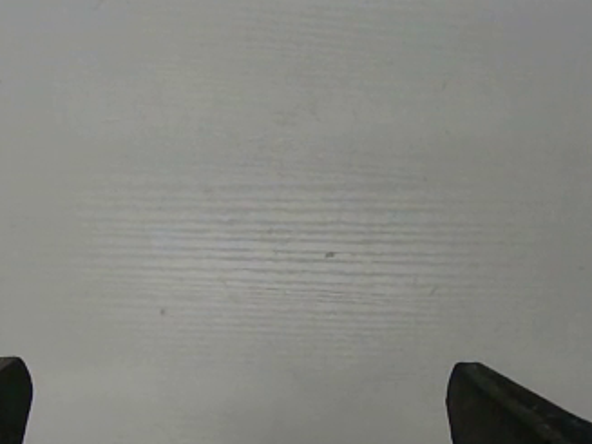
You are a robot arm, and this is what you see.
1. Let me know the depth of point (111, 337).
29.2 centimeters
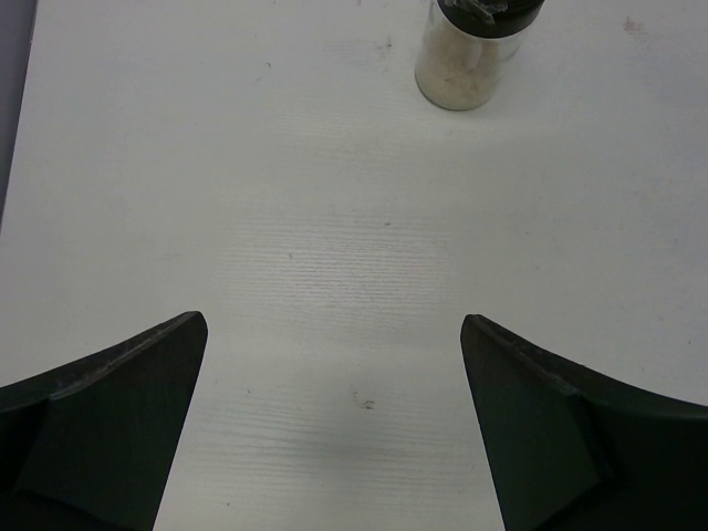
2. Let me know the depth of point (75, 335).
30.9 centimeters
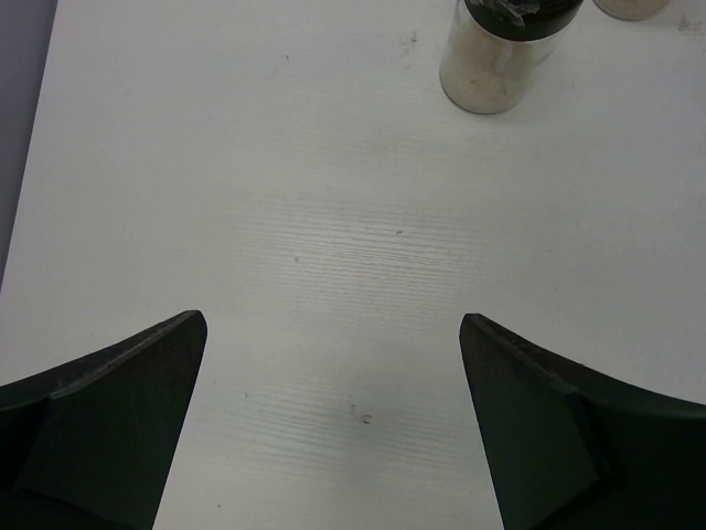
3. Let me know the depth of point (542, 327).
28.6 centimeters
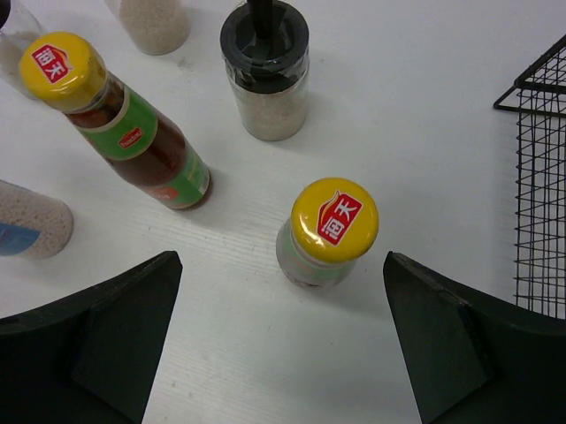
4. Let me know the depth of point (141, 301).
11.0 centimeters
